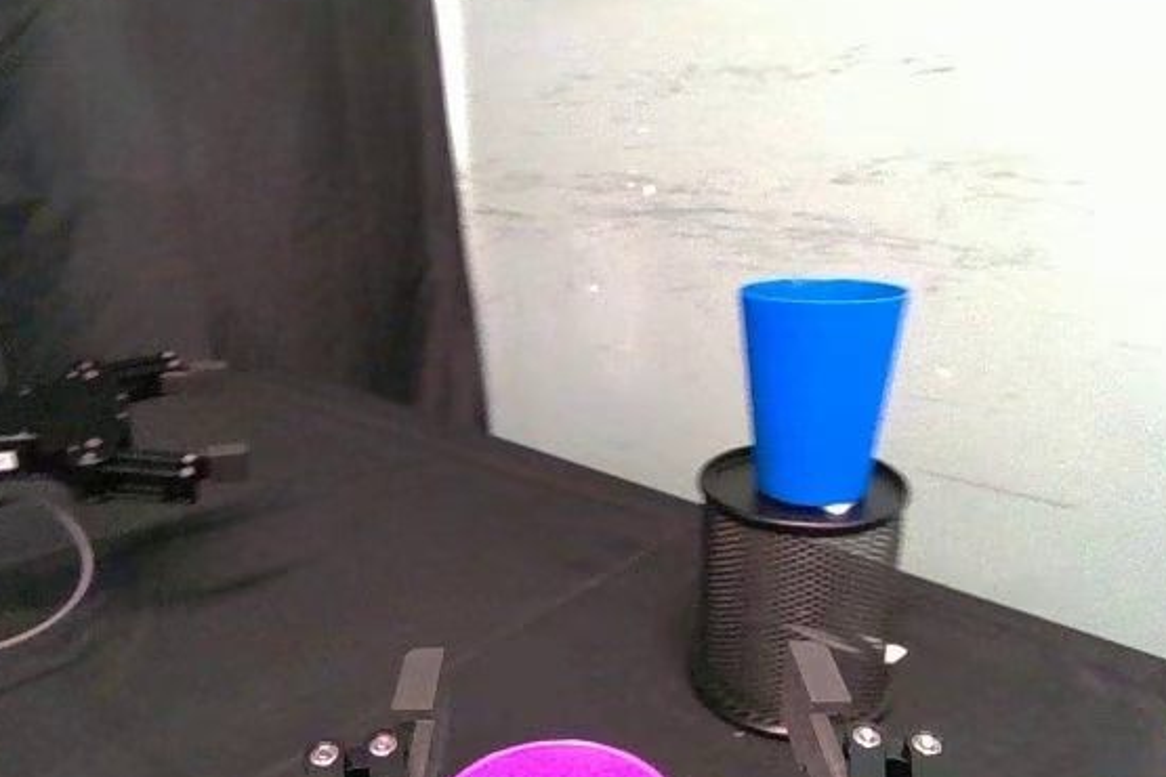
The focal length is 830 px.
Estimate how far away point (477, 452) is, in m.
0.666
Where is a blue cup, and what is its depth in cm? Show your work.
Position in the image: (820, 389)
Endpoints: (748, 397), (887, 397)
Apparent size = 887 − 748 = 139 px
Physical size ≈ 5.1 cm
Depth = focal length × physical size / apparent size = 830 × 5.1 / 139 = 30.5 cm
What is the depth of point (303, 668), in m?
0.397
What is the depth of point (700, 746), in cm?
33.7
